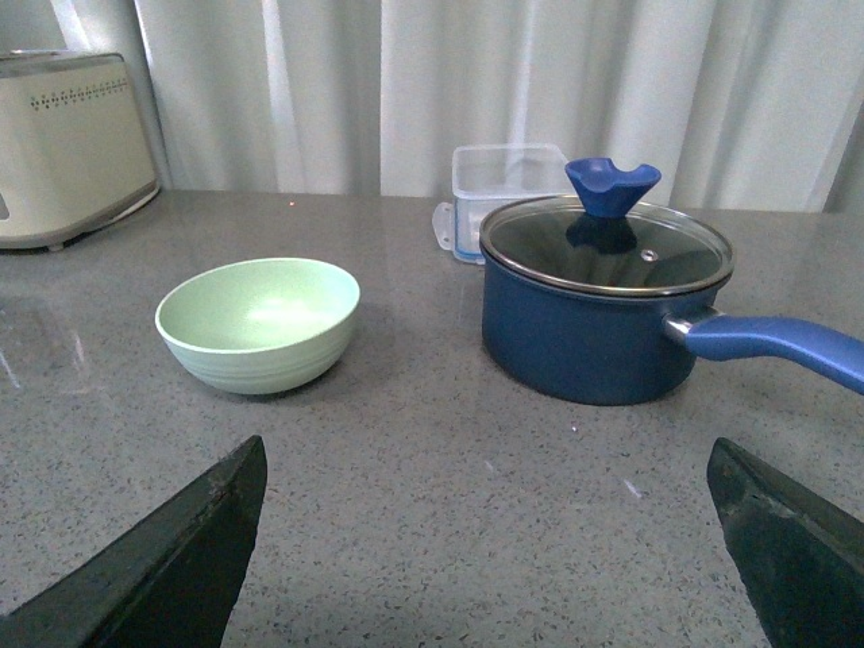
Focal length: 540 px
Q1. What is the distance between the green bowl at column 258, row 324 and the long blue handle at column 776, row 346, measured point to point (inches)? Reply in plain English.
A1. The segment joining the green bowl at column 258, row 324 and the long blue handle at column 776, row 346 has a length of 13.5 in.

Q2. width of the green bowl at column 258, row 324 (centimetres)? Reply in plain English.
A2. The green bowl at column 258, row 324 measures 12.3 cm across.

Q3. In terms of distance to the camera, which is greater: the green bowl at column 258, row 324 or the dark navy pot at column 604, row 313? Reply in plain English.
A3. Depth comparison of the green bowl at column 258, row 324 and the dark navy pot at column 604, row 313: the farther is the green bowl.

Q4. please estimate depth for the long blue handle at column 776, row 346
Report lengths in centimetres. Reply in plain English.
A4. From where the picture was taken, the long blue handle at column 776, row 346 is about 26.0 cm away.

